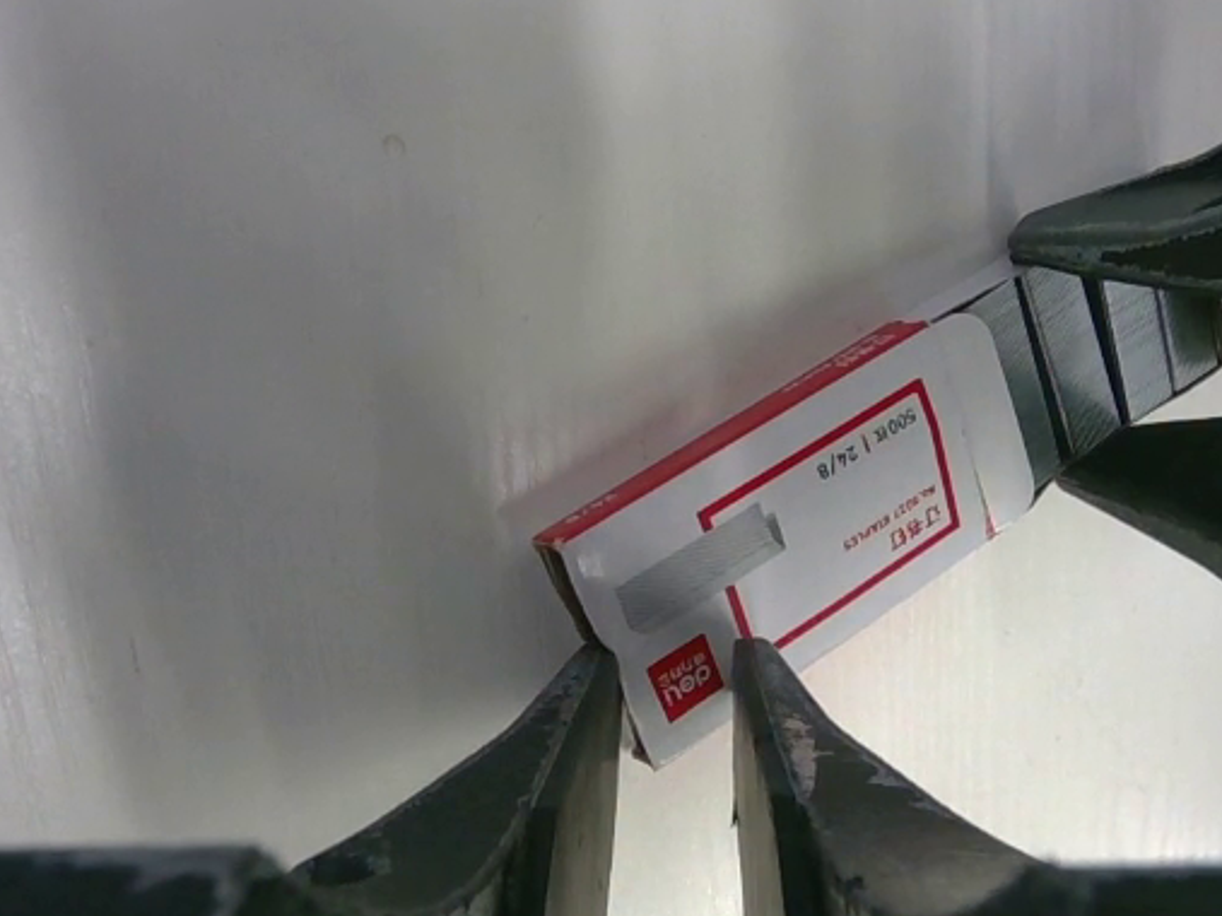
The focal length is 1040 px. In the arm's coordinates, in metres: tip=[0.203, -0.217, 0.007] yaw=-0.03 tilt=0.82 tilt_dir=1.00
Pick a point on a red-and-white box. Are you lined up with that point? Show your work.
Red-and-white box: pixel (770, 538)
Where the gripper would land if lowered straight down: (670, 661)
Gap right in the picture ~ 0.013 m
Gap up in the picture ~ 0.017 m
Picture right, in the arm's axes = (cos(yaw), sin(yaw)) = (cos(-0.03), sin(-0.03)) = (1.000, -0.030)
Picture up, in the arm's axes = (-sin(yaw), cos(yaw)) = (0.030, 1.000)
Move = gap right * picture right + gap up * picture up = 0.013 * (1.000, -0.030) + 0.017 * (0.030, 1.000) = (0.014, 0.017) m
Target = tip + move = (0.203, -0.217) + (0.014, 0.017) = (0.217, -0.200) m
Distance to move = sqrt(0.014**2 + 0.017**2) = 0.022 m
Lined up (within 0.02 m)? 0.022 >= 0.02, so no
